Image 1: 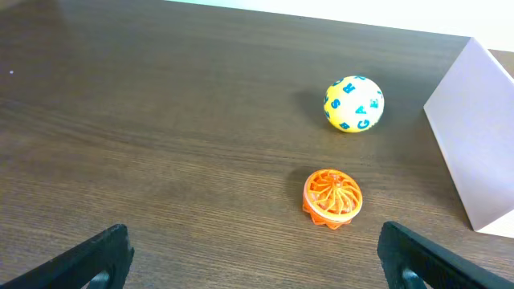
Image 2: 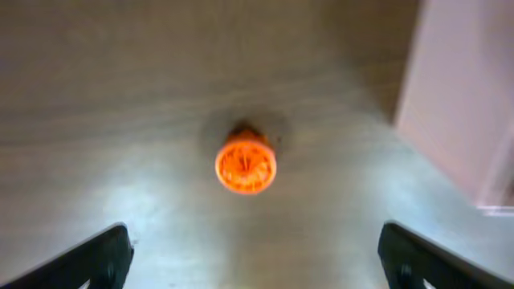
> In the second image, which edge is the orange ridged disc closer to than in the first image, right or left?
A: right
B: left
B
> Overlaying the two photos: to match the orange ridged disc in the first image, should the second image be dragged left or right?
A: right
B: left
A
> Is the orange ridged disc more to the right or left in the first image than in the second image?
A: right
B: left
A
